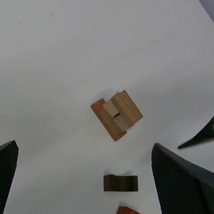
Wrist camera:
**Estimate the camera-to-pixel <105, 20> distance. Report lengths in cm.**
58.8

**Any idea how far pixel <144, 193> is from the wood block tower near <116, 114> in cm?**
18.0

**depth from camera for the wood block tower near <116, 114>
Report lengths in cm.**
43.3

